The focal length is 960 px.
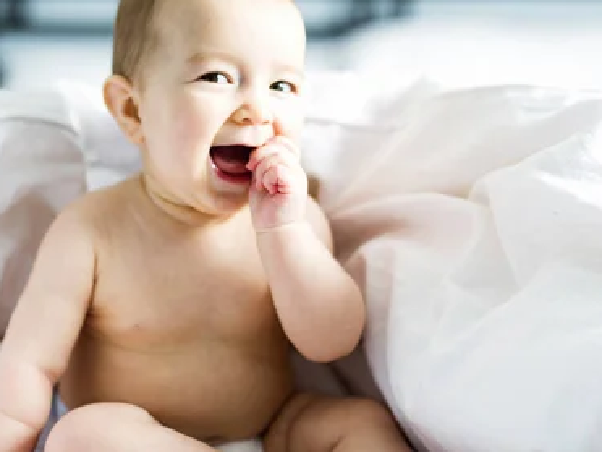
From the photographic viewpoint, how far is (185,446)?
0.78m

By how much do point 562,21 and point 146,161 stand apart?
4.89 feet

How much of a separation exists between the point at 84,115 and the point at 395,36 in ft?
3.26

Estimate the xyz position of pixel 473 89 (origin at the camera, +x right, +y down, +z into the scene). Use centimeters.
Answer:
(16, -13, 92)

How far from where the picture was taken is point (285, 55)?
865 millimetres

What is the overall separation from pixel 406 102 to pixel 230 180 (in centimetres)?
24

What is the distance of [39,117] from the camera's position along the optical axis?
1.02m

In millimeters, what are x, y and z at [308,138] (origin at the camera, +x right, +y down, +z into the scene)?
(8, -92, 1009)

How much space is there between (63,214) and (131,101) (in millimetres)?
128

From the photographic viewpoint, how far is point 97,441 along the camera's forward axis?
767 mm

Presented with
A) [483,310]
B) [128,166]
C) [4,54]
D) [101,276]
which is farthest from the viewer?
[4,54]

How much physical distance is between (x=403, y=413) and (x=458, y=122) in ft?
0.92

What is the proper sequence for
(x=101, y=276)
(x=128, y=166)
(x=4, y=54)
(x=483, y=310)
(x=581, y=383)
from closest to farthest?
(x=581, y=383)
(x=483, y=310)
(x=101, y=276)
(x=128, y=166)
(x=4, y=54)

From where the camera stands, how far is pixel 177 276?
2.98ft

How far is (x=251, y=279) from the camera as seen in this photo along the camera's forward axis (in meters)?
0.93

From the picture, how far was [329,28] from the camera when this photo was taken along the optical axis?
2250 millimetres

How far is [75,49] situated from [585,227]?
5.84 feet

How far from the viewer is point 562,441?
624mm

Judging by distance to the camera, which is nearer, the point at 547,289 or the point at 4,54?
the point at 547,289

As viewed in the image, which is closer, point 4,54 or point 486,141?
point 486,141

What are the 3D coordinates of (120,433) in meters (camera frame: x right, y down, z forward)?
(-0.15, 0.17, 0.77)

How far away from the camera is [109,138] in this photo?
105cm

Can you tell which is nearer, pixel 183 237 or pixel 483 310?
pixel 483 310
